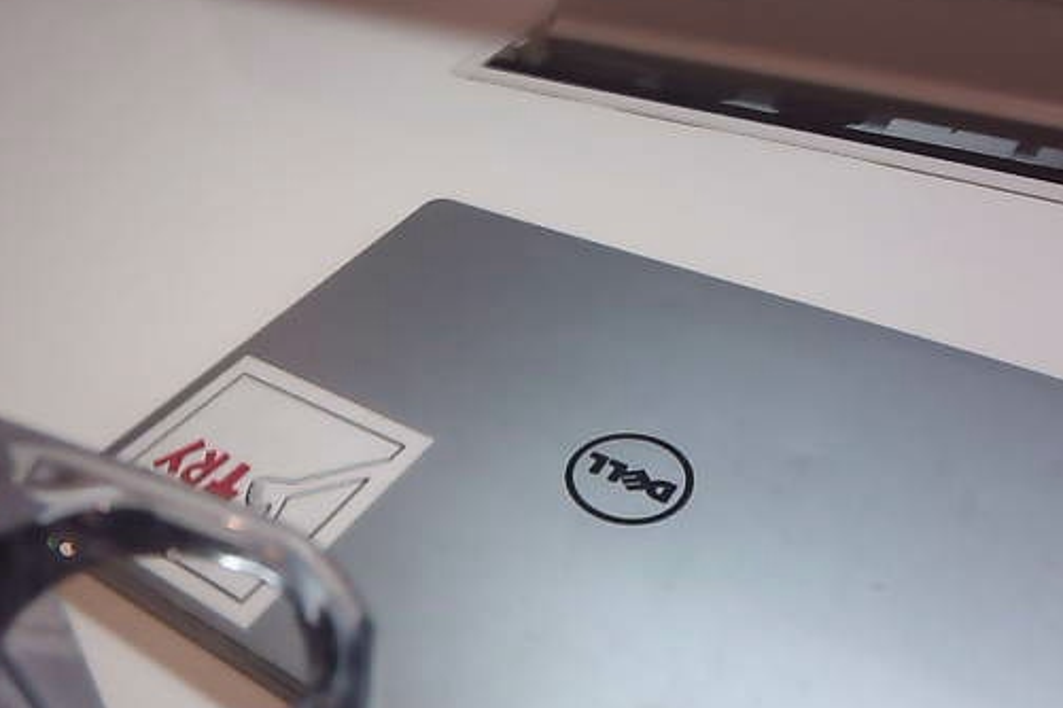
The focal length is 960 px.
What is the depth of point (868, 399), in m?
0.32
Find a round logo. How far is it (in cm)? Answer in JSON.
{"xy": [633, 480], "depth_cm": 30.5}
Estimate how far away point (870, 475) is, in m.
0.30
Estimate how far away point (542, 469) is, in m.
0.31
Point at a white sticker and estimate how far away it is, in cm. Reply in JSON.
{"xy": [266, 439], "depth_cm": 33.0}
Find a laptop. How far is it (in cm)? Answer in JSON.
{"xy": [745, 581], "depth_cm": 27.4}
